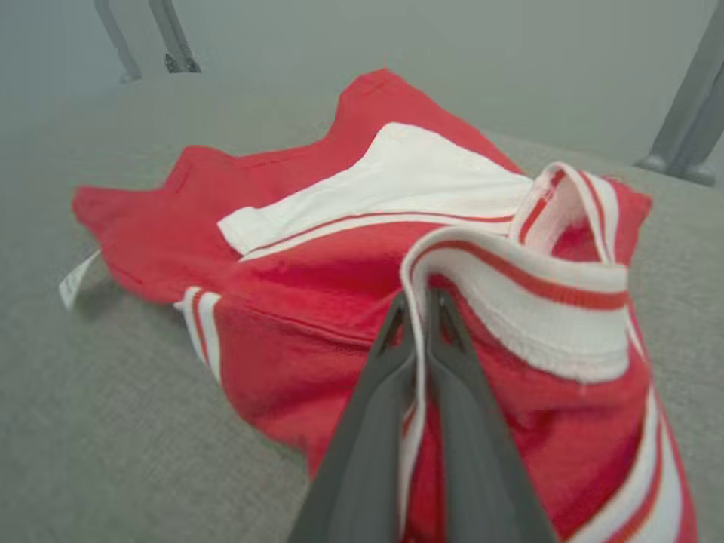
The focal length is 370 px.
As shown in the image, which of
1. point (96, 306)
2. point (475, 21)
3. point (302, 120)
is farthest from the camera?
point (475, 21)

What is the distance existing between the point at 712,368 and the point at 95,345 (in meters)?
0.260

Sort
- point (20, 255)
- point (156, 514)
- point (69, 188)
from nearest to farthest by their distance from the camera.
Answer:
point (156, 514) → point (20, 255) → point (69, 188)

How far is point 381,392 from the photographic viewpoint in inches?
2.73

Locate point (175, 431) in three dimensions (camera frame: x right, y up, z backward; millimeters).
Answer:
(-68, -59, -142)

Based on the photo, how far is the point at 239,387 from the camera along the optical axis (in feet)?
0.414

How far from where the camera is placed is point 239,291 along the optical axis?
0.452ft

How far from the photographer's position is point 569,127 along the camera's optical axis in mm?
516

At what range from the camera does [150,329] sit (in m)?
0.172

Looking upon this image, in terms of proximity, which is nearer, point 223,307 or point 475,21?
point 223,307

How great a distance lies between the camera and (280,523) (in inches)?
4.68

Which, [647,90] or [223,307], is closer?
[223,307]

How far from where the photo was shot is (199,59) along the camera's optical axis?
897 mm

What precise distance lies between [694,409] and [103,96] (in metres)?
0.483

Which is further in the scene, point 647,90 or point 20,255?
point 647,90

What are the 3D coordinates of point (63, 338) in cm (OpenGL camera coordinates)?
(-13.2, -3.0, -17.6)

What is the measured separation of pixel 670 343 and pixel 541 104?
48.8cm

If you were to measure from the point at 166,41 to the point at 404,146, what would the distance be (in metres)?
0.929

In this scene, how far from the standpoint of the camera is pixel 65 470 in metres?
0.140

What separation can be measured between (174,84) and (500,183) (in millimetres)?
336

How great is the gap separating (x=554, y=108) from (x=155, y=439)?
593 mm

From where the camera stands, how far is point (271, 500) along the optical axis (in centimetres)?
12.3

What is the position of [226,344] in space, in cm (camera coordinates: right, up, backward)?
(-4.5, -2.4, -13.0)
